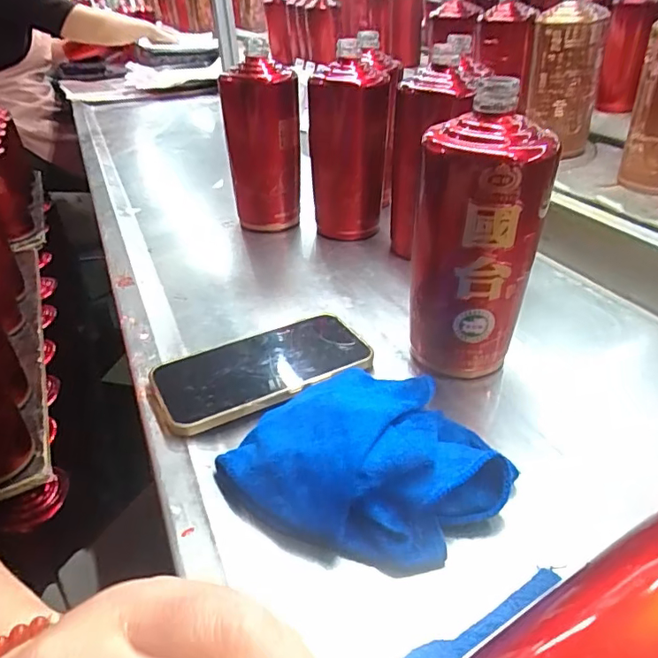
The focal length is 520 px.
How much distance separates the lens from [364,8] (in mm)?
1255

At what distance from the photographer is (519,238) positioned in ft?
1.02

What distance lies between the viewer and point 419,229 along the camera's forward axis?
0.39 meters

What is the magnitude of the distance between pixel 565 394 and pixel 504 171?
0.640ft

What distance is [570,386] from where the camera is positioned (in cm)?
39.6

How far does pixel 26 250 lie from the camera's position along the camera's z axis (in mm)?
944

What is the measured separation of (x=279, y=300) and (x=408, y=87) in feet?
0.73

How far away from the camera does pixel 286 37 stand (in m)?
1.29

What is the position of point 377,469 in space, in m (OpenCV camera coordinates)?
(0.025, 0.074, 0.272)

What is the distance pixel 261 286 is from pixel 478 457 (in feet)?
1.00

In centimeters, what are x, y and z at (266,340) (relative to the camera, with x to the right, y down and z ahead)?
(-5.0, 0.9, 41.9)

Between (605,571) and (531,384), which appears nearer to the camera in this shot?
(605,571)

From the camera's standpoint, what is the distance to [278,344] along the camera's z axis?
0.41 metres

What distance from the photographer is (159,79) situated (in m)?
1.48

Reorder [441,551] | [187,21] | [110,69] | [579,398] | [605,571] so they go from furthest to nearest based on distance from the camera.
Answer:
[187,21]
[110,69]
[579,398]
[441,551]
[605,571]

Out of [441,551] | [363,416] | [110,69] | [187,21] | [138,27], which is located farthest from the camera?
[187,21]

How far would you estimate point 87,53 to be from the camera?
1.37 meters

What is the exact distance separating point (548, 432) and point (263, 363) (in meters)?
0.22

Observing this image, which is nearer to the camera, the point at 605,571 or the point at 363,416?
the point at 605,571

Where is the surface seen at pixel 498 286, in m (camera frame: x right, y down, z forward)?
(0.108, -0.027, 0.331)

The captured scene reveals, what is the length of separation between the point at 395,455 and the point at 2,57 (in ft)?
6.03

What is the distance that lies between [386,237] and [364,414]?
1.095ft

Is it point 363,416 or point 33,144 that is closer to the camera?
point 363,416
